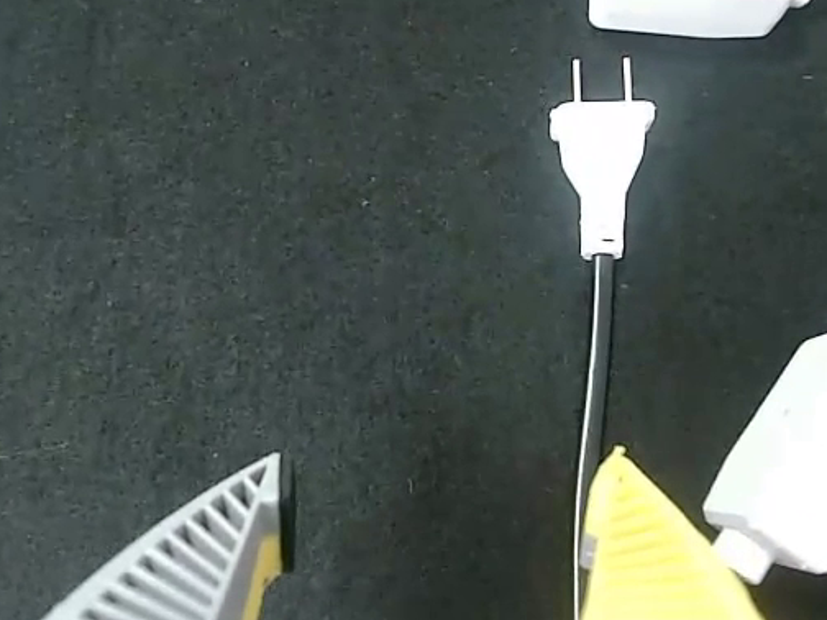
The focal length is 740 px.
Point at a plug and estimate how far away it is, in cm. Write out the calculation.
Pixel: (599, 133)
Edge pixels: (558, 147), (638, 165)
Apparent span = √((638 - 558)² + (165 - 147)²) = 82 px
Actual span ≈ 2.0 cm
Depth = focal length · actual span / apparent span = 740 · 2.0 / 82 = 18.0 cm
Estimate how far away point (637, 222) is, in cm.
18.7
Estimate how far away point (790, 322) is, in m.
0.177
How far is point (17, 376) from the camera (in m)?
0.185
